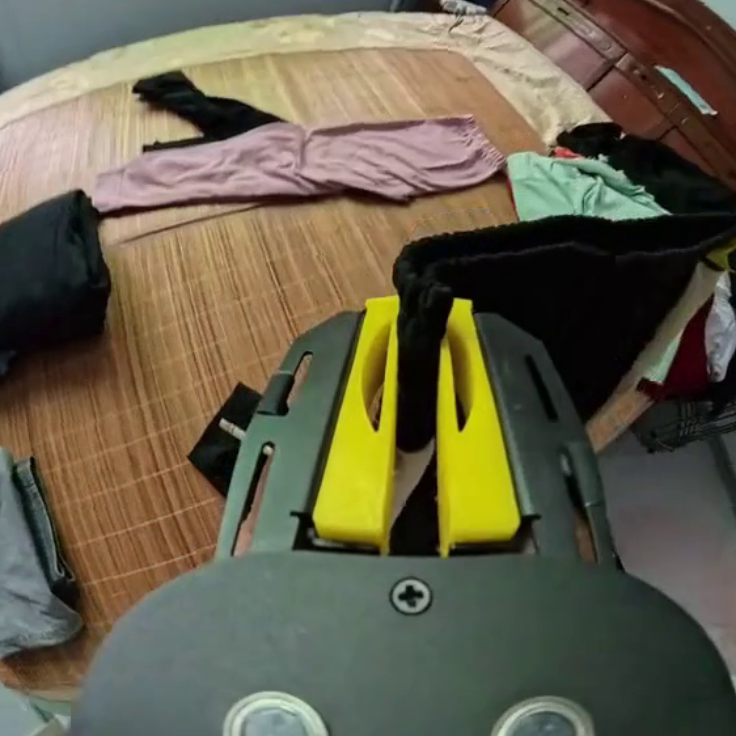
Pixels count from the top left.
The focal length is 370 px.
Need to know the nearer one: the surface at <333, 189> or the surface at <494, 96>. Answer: surface at <333, 189>
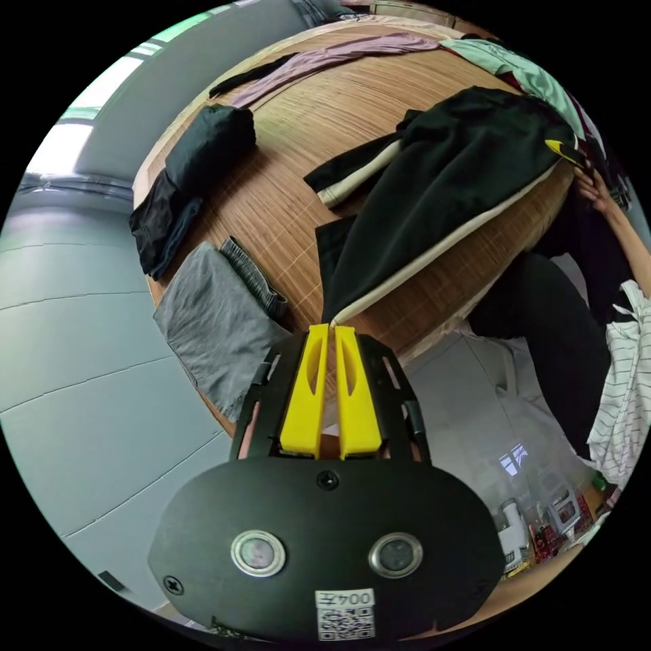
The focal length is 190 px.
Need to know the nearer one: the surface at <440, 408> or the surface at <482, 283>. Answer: surface at <482, 283>
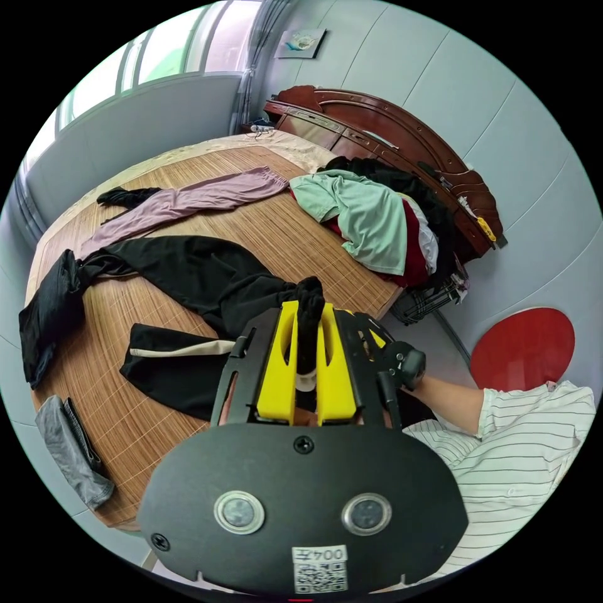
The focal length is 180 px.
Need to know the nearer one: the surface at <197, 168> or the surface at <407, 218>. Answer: surface at <407, 218>
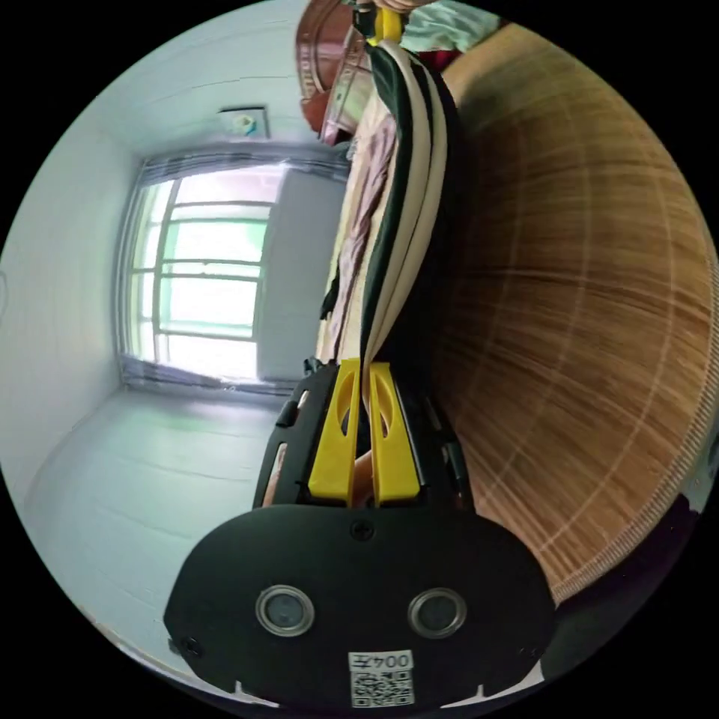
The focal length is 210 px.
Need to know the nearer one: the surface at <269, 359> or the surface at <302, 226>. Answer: surface at <302, 226>
